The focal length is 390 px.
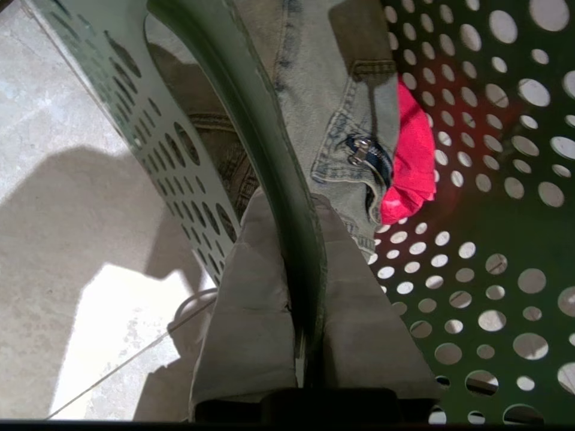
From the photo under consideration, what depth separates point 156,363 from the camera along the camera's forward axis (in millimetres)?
543

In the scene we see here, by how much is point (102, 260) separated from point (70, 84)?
0.24 m

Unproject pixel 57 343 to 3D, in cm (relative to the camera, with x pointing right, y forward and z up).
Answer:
(-31.8, 50.7, -17.8)

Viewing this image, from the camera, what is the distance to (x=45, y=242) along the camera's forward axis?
1.624 ft

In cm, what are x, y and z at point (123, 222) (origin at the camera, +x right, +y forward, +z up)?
(-22.8, 52.2, -1.0)

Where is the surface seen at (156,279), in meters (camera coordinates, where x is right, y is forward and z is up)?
(-0.188, 0.539, -0.092)

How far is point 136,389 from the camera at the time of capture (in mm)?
537

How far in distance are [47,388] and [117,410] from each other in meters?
0.10

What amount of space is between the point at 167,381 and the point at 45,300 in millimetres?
205

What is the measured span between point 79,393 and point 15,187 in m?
0.30

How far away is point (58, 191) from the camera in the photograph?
0.49 metres

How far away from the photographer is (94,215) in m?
0.51

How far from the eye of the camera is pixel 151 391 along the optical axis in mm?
542

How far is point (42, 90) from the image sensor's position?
0.48 m

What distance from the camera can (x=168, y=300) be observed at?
0.54 meters

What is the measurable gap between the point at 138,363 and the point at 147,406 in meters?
0.07

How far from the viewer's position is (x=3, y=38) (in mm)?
465

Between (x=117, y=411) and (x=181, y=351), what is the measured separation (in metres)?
0.12
